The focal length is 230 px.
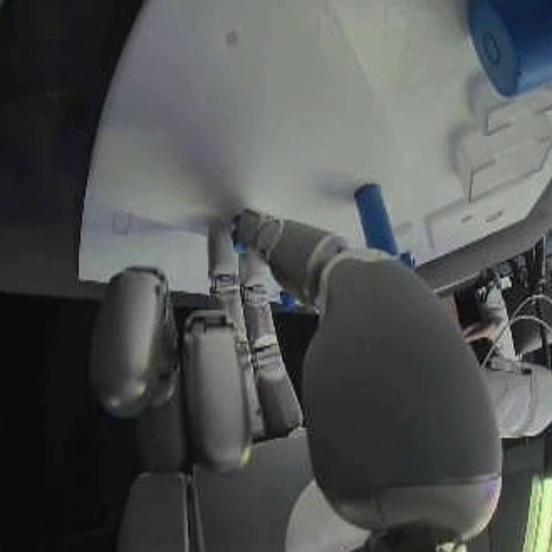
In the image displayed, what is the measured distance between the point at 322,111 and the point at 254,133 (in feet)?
0.104

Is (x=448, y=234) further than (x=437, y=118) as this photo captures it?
Yes

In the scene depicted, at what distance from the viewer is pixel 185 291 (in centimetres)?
24.1

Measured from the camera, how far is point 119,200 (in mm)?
105

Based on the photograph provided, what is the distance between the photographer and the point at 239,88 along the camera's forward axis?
0.253ft

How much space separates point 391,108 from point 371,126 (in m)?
0.013

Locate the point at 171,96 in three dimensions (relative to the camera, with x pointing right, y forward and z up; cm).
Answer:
(-4.1, 7.3, 5.5)

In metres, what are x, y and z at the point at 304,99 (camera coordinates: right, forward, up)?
(0.010, 0.085, 0.060)

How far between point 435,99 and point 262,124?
0.085 metres

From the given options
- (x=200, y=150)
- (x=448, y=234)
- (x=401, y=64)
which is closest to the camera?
(x=401, y=64)

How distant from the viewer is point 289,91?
0.082m

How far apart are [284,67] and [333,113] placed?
0.030 meters

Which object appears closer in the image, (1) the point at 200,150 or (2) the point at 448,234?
(1) the point at 200,150

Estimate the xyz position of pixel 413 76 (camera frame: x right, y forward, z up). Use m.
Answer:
(0.057, 0.074, 0.073)

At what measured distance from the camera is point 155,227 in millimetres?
139

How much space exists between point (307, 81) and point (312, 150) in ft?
0.110

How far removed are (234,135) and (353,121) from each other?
2.20 inches

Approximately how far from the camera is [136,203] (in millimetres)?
110

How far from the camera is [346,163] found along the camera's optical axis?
0.120 metres

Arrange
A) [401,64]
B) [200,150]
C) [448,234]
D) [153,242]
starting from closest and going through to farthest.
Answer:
[401,64], [200,150], [153,242], [448,234]

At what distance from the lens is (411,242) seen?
22.2 centimetres

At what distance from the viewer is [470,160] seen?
101 mm

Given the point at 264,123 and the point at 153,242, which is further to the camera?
the point at 153,242
